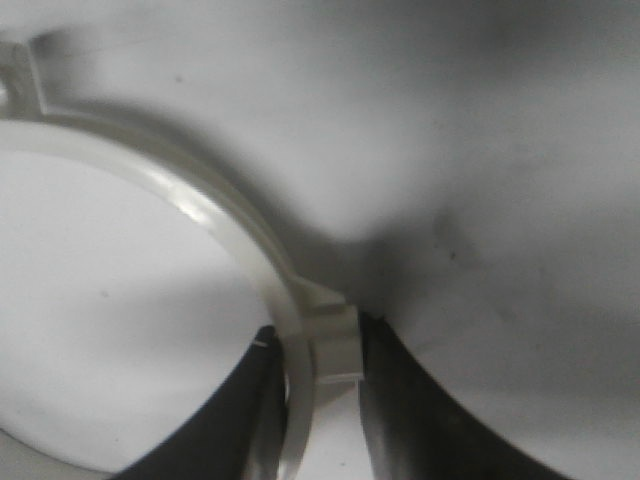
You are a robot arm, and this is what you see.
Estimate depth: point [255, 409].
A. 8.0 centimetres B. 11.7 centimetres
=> A.
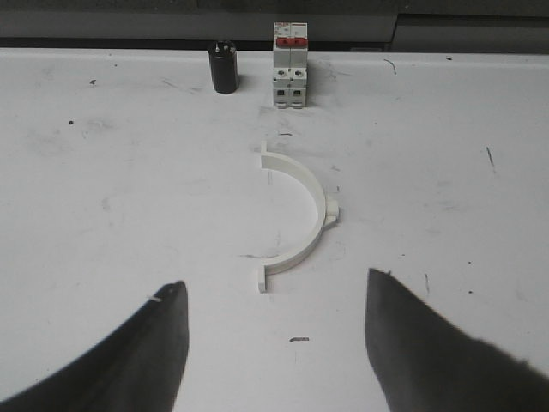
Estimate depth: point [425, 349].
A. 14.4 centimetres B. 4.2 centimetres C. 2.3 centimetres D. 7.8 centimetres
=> D.
